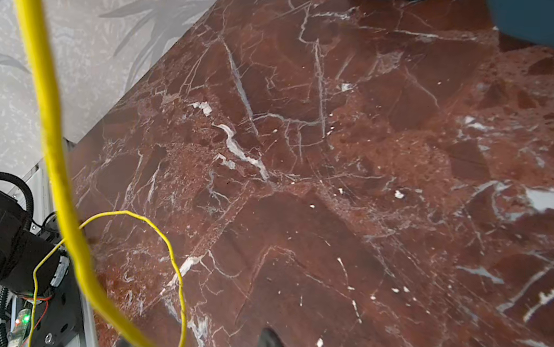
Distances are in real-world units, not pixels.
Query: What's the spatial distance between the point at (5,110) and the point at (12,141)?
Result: 6.1 cm
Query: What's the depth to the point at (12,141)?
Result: 58.1 cm
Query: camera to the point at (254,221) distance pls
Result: 33.4 cm
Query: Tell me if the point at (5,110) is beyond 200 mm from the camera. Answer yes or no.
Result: Yes
